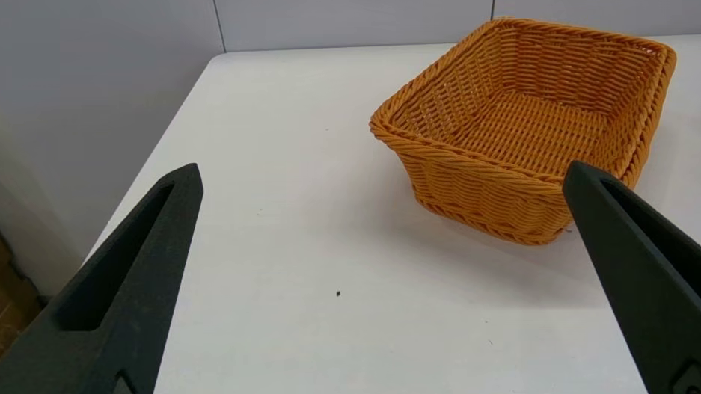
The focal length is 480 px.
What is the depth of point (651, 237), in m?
0.095
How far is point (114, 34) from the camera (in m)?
0.709
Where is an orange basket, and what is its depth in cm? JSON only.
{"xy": [542, 95], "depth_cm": 55.9}
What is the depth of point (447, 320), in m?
0.342
